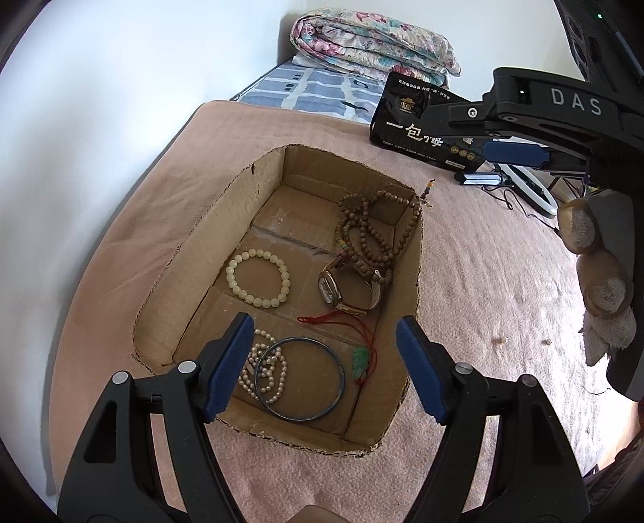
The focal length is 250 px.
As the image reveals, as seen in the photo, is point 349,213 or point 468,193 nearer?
point 349,213

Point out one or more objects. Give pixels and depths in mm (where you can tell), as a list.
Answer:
- cream bead bracelet (258, 278)
- wristwatch (342, 290)
- pearl string (266, 370)
- open cardboard box (226, 225): 215 mm
- long brown bead necklace (364, 229)
- dark blue bangle (300, 419)

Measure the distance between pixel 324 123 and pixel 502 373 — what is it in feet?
1.65

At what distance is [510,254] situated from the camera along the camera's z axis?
0.33m

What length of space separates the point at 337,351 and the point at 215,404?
0.15 m

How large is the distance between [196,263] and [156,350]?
3.07 inches

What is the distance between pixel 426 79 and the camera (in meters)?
0.84

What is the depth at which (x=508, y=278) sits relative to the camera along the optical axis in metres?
0.30

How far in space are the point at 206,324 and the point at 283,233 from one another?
0.12m

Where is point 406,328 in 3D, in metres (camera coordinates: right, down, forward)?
(0.038, 0.034, 0.104)

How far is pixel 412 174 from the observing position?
0.40 m

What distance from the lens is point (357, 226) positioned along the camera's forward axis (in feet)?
0.93

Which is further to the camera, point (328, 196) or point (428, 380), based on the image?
point (328, 196)

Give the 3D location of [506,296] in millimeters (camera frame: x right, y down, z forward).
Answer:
(257, 60, 276)

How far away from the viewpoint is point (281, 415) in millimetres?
157

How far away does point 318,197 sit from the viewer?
1.001ft

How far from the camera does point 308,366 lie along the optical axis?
0.612 ft

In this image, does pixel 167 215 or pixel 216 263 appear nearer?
pixel 216 263
